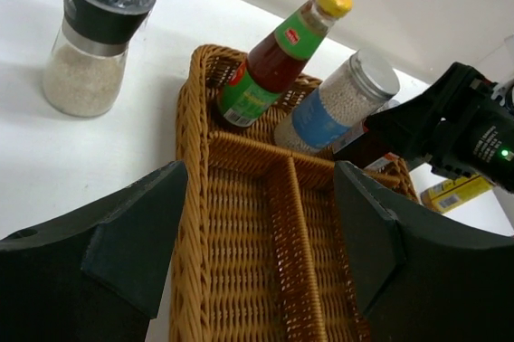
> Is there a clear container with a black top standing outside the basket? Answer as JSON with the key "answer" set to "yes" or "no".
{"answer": "yes"}
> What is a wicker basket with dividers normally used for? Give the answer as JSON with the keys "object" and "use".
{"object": "wicker basket with dividers", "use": "storing and sorting items into separate sections"}
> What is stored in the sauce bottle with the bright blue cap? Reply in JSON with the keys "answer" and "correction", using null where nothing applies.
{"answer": null, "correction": "The sauce bottle's cap is yellow, not blue. The bottle holds a dark red sauce."}
> Is the grinder at (95, 30) further left than the gripper is? (Y/N)
Y
> Advance the TCP 2.9 inches along its approach direction: would it remain short of the grinder at (95, 30)? (Y/N)
Y
